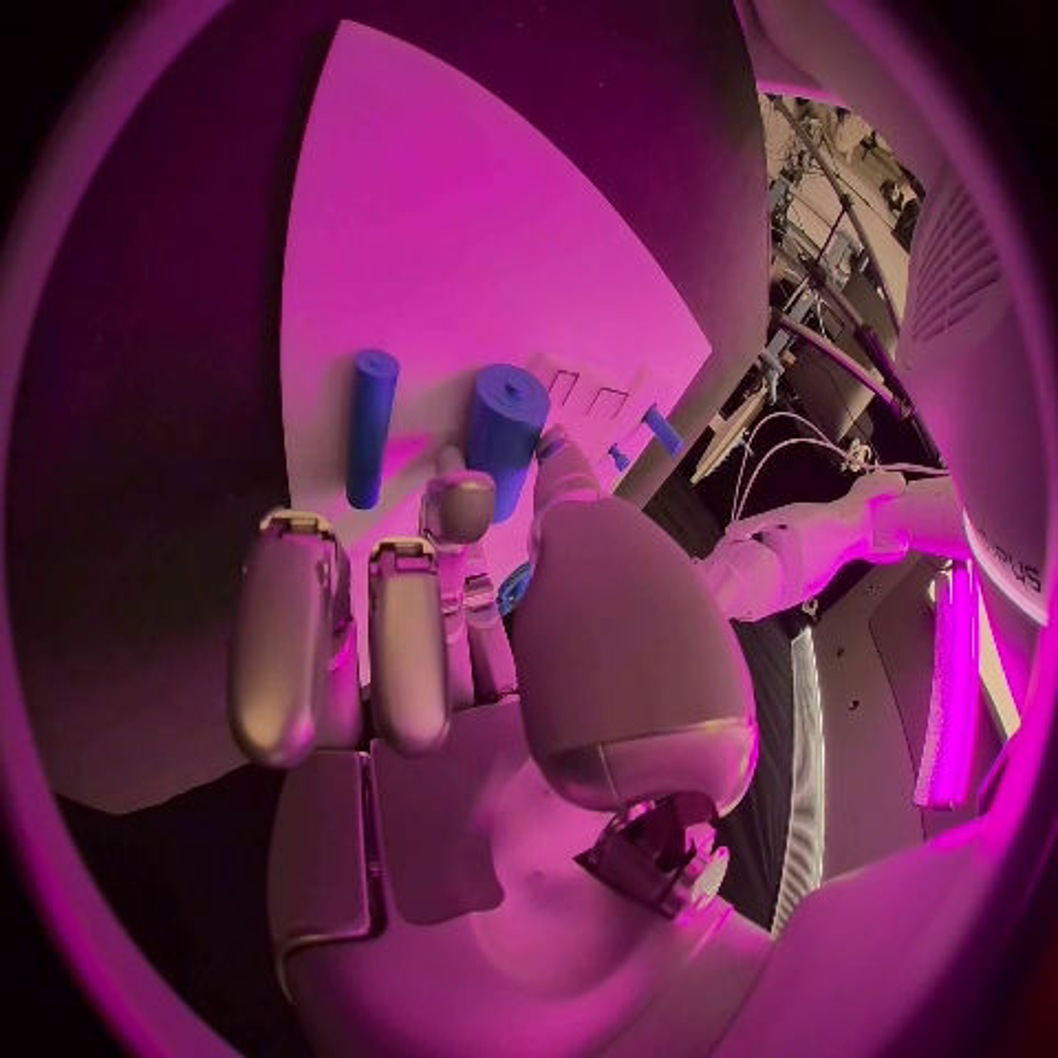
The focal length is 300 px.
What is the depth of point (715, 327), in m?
0.259
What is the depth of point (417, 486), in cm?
14.7
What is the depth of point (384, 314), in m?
0.081
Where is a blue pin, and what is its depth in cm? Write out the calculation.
Position in the image: (371, 426)
Edges: (365, 510), (377, 352)
Size in the image = sqrt((377 - 365)^2 + (510 - 352)^2) = 158 px
Real size: about 5.0 cm
Depth = focal length * real size / size in the image = 300 * 5.0 / 158 = 9.5 cm
